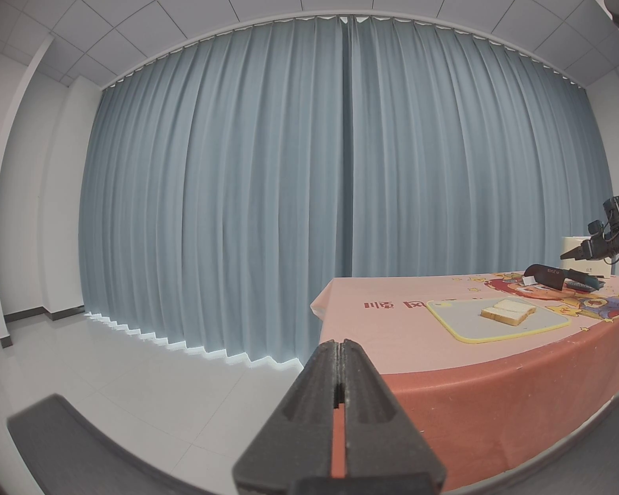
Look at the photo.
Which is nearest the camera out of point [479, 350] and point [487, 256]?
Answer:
point [479, 350]
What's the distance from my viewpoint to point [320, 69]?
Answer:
1.20 m
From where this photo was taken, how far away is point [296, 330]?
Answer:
1.34 m
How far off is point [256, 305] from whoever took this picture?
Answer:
1.39 m
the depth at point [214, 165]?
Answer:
1.36 m
